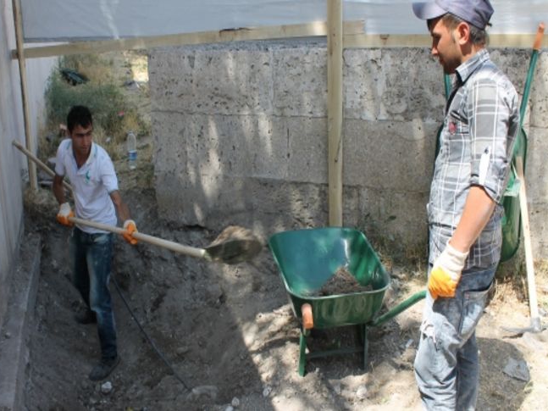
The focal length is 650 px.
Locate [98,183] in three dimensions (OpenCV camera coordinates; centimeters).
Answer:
(-125, -16, 456)

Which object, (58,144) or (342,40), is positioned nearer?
(342,40)

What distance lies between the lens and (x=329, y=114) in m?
4.95

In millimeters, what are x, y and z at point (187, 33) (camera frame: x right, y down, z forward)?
(-711, -1414, 5302)

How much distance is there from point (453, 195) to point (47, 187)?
456cm

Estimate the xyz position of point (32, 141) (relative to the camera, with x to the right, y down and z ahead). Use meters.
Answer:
(-2.39, -0.63, 6.35)

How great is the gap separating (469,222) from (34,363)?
3102mm

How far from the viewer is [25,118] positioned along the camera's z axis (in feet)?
19.6

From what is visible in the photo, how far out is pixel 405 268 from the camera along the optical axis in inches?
196

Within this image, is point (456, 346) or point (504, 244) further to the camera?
point (504, 244)

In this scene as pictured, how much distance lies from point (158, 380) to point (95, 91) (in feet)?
17.7

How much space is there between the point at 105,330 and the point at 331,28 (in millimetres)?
2786

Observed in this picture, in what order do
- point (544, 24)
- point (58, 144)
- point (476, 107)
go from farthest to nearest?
point (58, 144), point (544, 24), point (476, 107)

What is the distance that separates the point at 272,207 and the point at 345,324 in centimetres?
173

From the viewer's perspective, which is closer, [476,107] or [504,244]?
[476,107]

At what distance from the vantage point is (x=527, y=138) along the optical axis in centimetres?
454

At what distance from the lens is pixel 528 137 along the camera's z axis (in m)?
4.57

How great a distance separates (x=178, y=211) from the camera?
575 centimetres

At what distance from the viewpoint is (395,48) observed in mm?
4755

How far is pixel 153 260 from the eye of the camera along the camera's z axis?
18.6 ft

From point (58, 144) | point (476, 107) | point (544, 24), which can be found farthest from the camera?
point (58, 144)

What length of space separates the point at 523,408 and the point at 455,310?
47.6 inches

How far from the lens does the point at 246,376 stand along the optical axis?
431 centimetres
